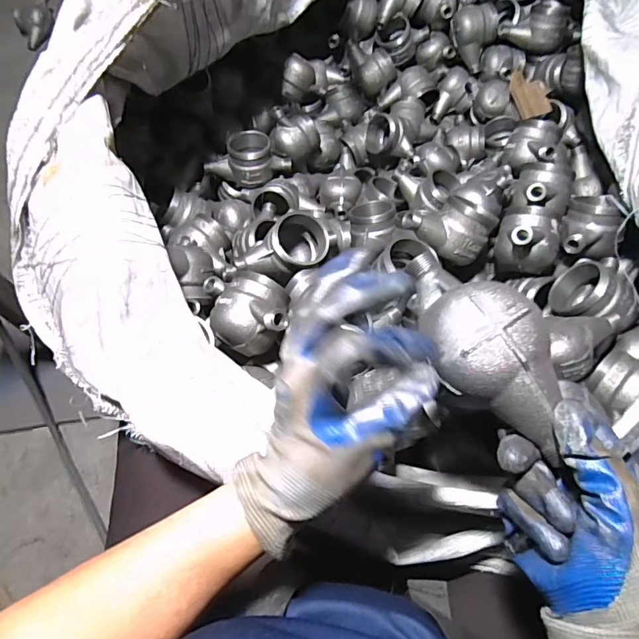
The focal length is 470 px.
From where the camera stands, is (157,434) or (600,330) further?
(600,330)

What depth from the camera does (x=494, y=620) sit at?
427mm

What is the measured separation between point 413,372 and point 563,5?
1.03m

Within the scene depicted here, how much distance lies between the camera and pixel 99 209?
0.47 m

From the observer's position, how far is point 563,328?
53.3 cm

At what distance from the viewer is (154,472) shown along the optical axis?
0.49m

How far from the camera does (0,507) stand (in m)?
0.90

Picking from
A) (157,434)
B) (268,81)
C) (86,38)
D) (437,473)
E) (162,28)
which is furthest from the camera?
(268,81)

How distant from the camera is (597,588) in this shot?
0.838ft

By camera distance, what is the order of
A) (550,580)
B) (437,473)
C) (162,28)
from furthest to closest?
(162,28)
(437,473)
(550,580)

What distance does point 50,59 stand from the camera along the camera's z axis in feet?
1.75

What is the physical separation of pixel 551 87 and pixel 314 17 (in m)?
0.54

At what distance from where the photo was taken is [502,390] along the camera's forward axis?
28.8 cm

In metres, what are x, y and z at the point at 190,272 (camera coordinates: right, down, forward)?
(-0.171, -0.062, 0.627)

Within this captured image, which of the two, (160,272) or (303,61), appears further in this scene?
(303,61)

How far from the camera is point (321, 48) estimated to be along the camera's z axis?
1078mm

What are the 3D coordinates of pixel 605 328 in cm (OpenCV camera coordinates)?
(33.6, 1.1, 55.7)

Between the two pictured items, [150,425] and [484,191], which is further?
[484,191]

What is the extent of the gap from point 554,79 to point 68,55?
86.8 centimetres

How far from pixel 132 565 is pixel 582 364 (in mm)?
482

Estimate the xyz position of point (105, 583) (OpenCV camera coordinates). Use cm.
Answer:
(-11.8, 14.6, 26.1)

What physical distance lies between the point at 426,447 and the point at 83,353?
1.184 ft

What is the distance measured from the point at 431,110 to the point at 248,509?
998 mm
